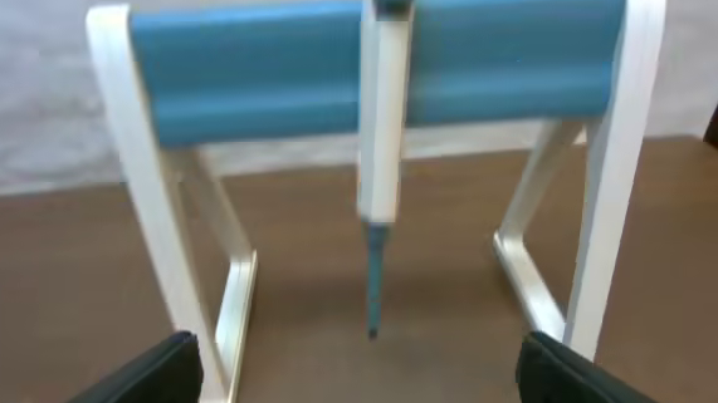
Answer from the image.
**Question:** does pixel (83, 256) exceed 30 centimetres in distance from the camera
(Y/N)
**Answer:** Y

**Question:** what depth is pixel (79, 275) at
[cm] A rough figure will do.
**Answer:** 44 centimetres

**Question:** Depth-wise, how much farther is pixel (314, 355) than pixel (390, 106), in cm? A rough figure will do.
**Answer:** 14 centimetres

